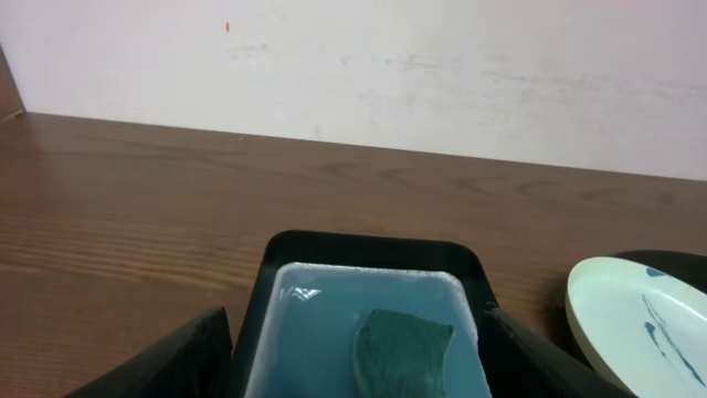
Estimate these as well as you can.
From the camera's viewpoint, the closer of the surface at (137, 100) and the surface at (328, 236) is the surface at (328, 236).
The distance from the camera to the surface at (567, 300) is 286 mm.
The surface at (2, 97) lies at roughly 555 mm from the camera.
The depth of the surface at (494, 321) is 89 mm.
The distance separating the surface at (567, 300) and the surface at (494, 321) is roughly 244 mm.
The camera is separated from the surface at (136, 110) by 585 mm.
